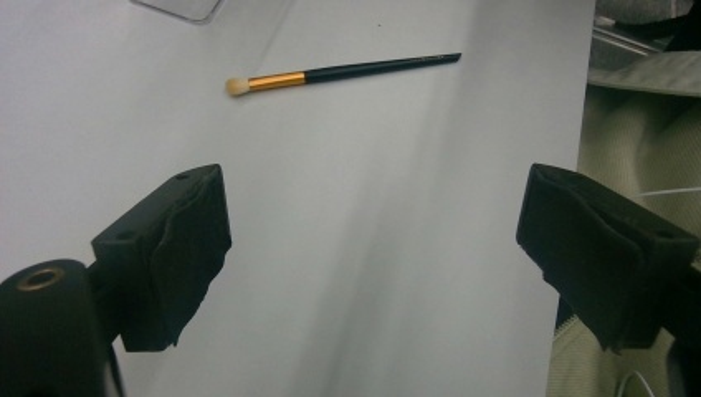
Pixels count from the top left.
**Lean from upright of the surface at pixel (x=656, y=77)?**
42 degrees

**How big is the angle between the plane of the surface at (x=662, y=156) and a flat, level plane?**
79 degrees

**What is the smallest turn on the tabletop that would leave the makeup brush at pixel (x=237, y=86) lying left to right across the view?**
14 degrees

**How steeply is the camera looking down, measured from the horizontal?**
70 degrees

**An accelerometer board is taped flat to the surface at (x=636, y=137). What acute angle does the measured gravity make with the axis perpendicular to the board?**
13 degrees

